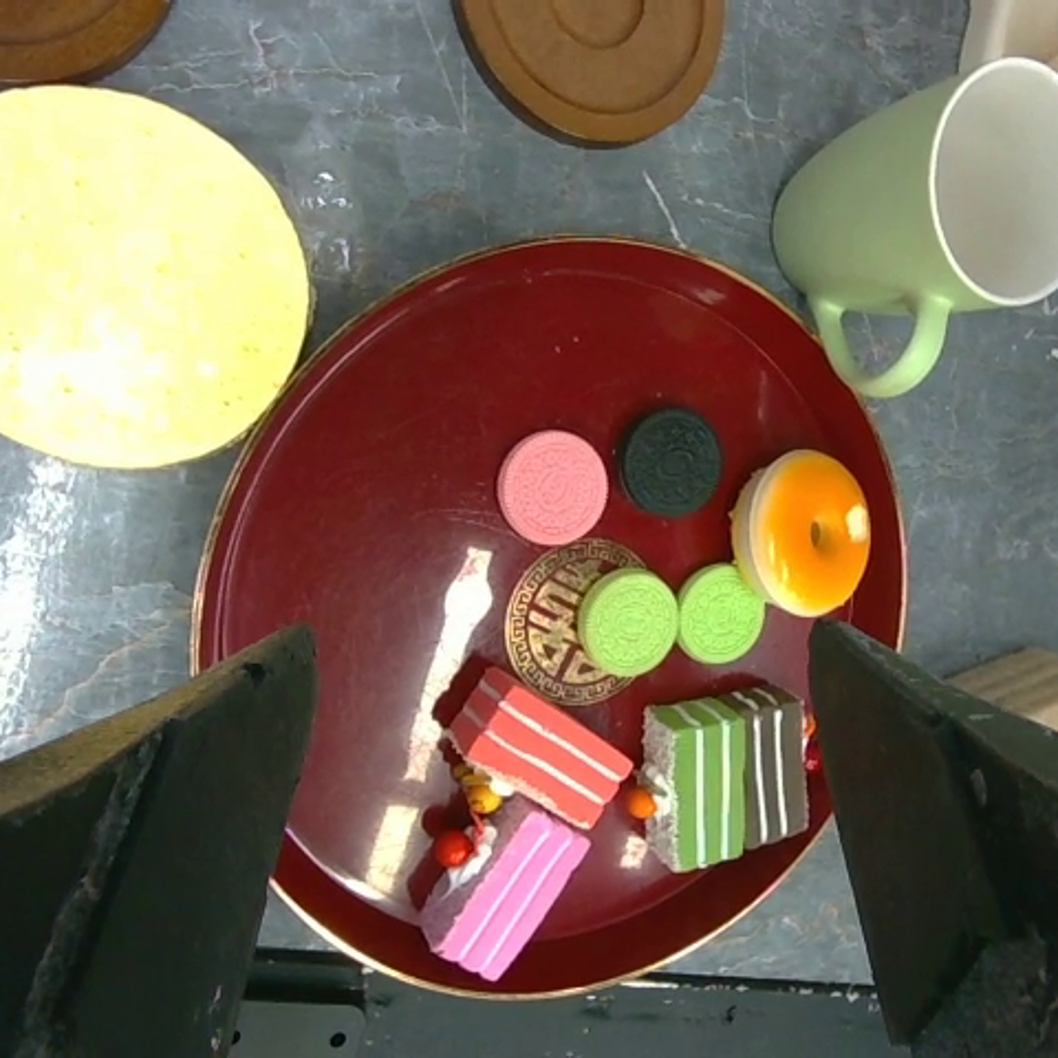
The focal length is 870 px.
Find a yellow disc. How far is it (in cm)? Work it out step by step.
Pixel: (95, 276)
Edges: (14, 440), (177, 113)
Span in the image = √((177 − 14)² + (440 − 113)²) = 365 px
Physical span ≈ 10.4 cm
Distance = focal length × physical span / span in the image = 870 × 10.4 / 365 = 24.8 cm
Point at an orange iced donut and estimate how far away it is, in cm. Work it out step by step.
Pixel: (805, 532)
Edges: (801, 450), (801, 616)
Span in the image = 616 − 450 = 166 px
Physical span ≈ 6.9 cm
Distance = focal length × physical span / span in the image = 870 × 6.9 / 166 = 36.2 cm
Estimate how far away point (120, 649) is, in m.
0.293
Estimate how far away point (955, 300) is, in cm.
30.3
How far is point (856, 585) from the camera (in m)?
0.376
